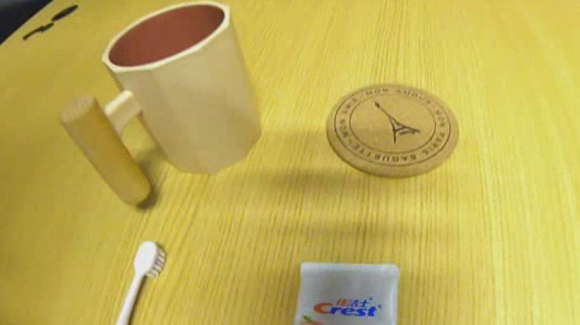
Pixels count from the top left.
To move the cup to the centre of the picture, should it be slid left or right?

right

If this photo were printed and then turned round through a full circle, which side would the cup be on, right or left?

left

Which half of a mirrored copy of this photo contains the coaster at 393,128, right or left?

left

